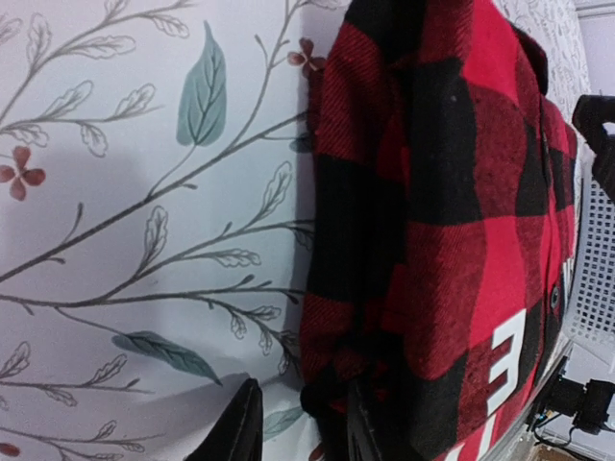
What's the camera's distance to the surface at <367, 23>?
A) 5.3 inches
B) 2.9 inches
B

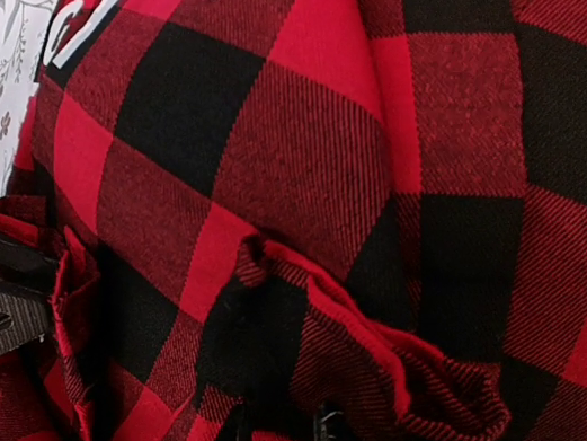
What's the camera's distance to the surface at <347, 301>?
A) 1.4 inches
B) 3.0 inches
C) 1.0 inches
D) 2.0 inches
B

